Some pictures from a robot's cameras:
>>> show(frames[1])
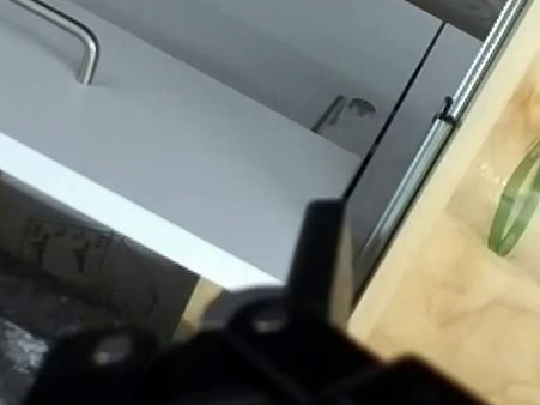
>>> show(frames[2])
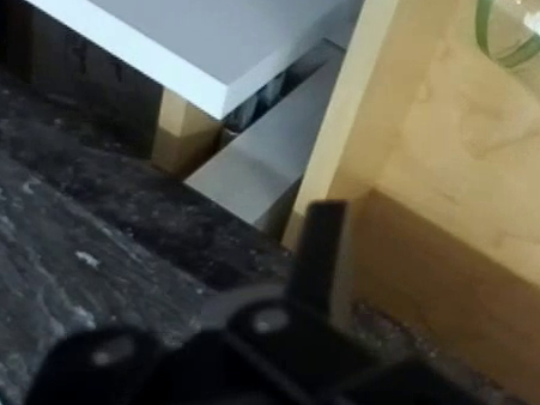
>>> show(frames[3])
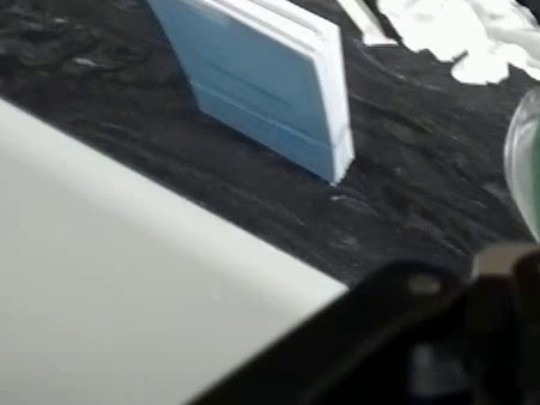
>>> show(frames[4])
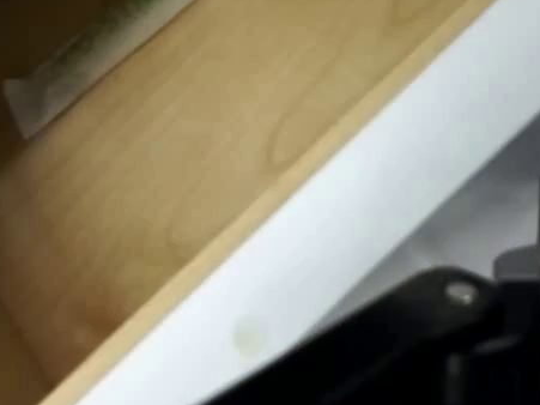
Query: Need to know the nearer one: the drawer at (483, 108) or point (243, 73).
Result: the drawer at (483, 108)
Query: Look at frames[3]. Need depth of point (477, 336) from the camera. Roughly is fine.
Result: about 12 cm
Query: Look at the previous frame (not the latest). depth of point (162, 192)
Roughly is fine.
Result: about 84 cm
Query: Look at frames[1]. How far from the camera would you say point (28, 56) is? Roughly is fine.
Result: about 51 cm
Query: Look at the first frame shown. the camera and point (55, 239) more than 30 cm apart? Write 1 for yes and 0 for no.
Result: 1
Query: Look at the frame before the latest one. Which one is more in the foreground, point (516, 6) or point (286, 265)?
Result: point (516, 6)
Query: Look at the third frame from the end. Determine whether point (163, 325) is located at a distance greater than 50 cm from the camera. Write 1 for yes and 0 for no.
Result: 0
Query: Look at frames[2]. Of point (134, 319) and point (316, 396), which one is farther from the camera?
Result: point (134, 319)
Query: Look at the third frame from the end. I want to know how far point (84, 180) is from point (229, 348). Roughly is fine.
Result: about 27 cm
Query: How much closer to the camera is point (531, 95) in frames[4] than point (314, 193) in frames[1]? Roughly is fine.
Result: 37 cm
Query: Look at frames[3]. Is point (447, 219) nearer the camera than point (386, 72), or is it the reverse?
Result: point (386, 72)
